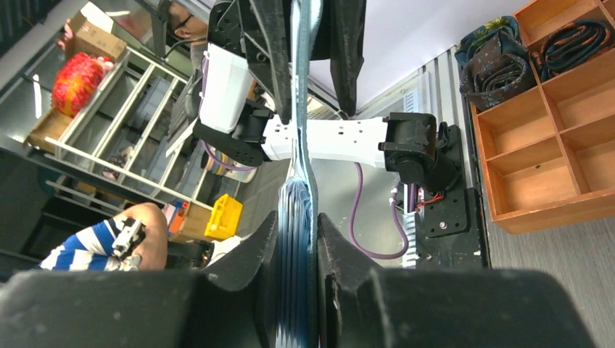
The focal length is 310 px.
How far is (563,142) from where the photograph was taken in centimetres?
35.4

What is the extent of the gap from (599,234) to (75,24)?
15.158 ft

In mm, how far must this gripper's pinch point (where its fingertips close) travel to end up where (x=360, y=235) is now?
497

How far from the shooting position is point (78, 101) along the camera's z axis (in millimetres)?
3283

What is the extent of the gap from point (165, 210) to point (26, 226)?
5.093ft

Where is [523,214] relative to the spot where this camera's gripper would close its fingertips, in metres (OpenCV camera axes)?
(0.251, 0.024, 0.202)

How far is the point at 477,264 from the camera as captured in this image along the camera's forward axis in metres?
0.41

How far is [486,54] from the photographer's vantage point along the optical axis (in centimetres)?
47.7

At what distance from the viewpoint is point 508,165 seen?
416 millimetres

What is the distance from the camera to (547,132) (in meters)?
0.41

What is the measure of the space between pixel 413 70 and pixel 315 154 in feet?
1.26

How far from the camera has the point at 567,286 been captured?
33.1 cm

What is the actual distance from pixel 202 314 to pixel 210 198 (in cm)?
420.6

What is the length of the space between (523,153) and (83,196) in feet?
15.24

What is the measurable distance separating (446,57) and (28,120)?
440.3cm

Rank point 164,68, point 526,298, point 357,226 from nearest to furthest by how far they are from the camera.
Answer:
point 526,298
point 357,226
point 164,68

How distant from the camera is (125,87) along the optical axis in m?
3.90

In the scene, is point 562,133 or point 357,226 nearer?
point 562,133

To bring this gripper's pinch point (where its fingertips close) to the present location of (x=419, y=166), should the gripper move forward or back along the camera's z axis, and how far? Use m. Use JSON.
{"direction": "forward", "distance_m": 0.278}

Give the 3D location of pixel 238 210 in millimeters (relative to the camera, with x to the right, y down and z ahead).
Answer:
(-756, 383, 3676)

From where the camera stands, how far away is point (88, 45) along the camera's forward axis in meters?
3.54

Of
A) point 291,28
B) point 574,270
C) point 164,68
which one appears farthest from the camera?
point 164,68

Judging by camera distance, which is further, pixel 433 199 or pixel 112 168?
pixel 112 168

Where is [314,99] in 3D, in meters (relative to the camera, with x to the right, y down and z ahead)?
(0.028, -0.203, 0.814)

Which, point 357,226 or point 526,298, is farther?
point 357,226

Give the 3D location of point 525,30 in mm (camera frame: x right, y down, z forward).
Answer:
(356, -237, 498)

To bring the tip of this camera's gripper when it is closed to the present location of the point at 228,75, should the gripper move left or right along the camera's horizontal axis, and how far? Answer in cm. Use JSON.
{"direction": "left", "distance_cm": 8.8}
